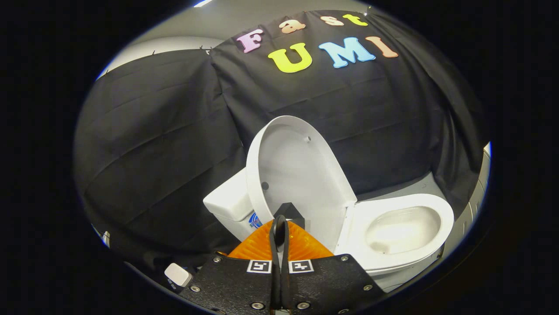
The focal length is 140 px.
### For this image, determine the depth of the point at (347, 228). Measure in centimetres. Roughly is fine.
Estimated at 35 centimetres.

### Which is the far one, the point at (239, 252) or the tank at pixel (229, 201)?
The tank at pixel (229, 201), I'd say.

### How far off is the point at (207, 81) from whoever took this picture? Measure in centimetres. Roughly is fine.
Roughly 88 centimetres.

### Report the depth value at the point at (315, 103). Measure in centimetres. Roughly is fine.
It's roughly 89 centimetres from the lens.

